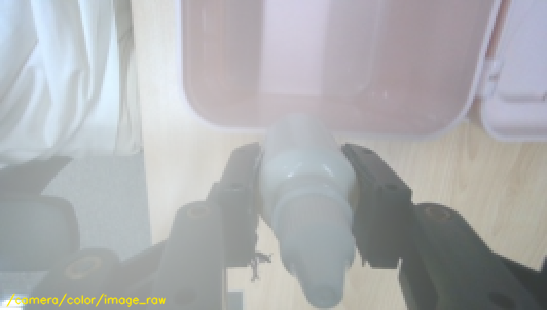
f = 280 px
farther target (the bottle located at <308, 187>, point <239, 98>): point <239, 98>
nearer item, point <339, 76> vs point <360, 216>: point <360, 216>
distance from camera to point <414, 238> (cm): 6.8
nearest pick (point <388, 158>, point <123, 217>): point <388, 158>
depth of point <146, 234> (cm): 100.6
